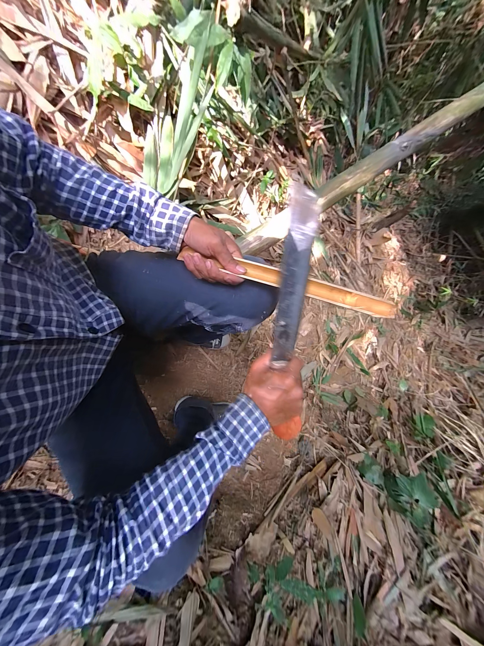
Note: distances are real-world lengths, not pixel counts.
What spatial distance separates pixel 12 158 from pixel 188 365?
61.3 centimetres

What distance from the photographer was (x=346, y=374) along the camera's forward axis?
139.1 centimetres

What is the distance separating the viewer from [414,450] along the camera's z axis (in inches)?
47.56

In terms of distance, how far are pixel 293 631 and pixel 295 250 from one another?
37.90 inches

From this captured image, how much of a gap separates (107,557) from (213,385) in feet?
1.929

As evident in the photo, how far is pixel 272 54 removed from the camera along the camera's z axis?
3.989 feet

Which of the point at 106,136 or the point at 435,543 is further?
the point at 435,543

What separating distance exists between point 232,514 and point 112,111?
123.3 cm

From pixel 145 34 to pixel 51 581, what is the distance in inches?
46.29

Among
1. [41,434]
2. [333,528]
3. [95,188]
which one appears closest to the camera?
[41,434]

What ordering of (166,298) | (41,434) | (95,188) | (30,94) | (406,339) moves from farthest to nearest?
(406,339) > (30,94) > (166,298) > (95,188) > (41,434)

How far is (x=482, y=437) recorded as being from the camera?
1152 millimetres

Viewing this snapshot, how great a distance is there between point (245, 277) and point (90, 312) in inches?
9.67

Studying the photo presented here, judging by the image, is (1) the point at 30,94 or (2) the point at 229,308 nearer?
(2) the point at 229,308

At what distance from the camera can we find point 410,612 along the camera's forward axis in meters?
0.770

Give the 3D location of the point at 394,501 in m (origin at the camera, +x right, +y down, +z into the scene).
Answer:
(0.568, 0.662, 0.826)

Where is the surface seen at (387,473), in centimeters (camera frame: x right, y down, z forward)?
(55.9, 57.7, 85.2)

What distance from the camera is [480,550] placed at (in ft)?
2.950

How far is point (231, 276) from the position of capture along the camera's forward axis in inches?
13.08

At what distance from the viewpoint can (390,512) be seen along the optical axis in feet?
2.834

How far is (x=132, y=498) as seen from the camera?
273 mm

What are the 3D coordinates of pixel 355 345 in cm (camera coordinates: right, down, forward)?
(78.8, 15.5, 154.5)

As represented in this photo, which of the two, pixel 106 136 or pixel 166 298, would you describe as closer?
pixel 166 298
